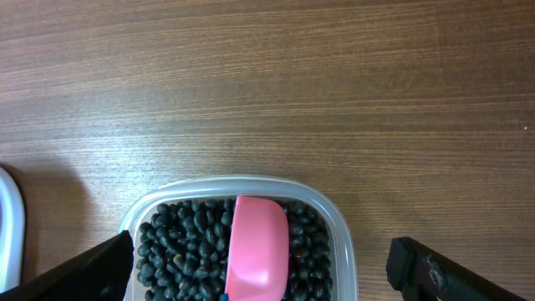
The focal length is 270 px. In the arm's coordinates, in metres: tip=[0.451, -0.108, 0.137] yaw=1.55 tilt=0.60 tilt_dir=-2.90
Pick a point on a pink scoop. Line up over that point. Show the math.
Pink scoop: at (257, 272)
Spot straight below the gripper: (286, 225)
Offset right in the image ~ -0.014 m
Offset up in the image ~ -0.025 m
Image right, in the arm's axes = (cos(yaw), sin(yaw)) = (cos(1.55), sin(1.55)) = (0.021, 1.000)
Image up, in the arm's axes = (-sin(yaw), cos(yaw)) = (-1.000, 0.021)
Move = offset right * image right + offset up * image up = -0.014 * (0.021, 1.000) + (-0.025) * (-1.000, 0.021) = (0.025, -0.015) m
Goal = tip + move = (0.451, -0.108) + (0.025, -0.015) = (0.476, -0.123) m
Length of the move = sqrt(0.025**2 + (-0.015)**2) = 0.029 m
Lined up to begin with (within 0.02 m)? 0.029 >= 0.02, so no
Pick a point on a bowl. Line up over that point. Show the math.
Bowl: at (220, 186)
Spot straight below the gripper: (286, 225)
Offset right in the image ~ -0.043 m
Offset up in the image ~ 0.022 m
Image right, in the arm's axes = (cos(yaw), sin(yaw)) = (cos(1.55), sin(1.55)) = (0.021, 1.000)
Image up, in the arm's axes = (-sin(yaw), cos(yaw)) = (-1.000, 0.021)
Move = offset right * image right + offset up * image up = -0.043 * (0.021, 1.000) + 0.022 * (-1.000, 0.021) = (-0.023, -0.043) m
Goal = tip + move = (0.451, -0.108) + (-0.023, -0.043) = (0.428, -0.151) m
Length of the move = sqrt((-0.023)**2 + (-0.043)**2) = 0.049 m
Lined up to begin with (within 0.02 m)? 0.049 >= 0.02, so no
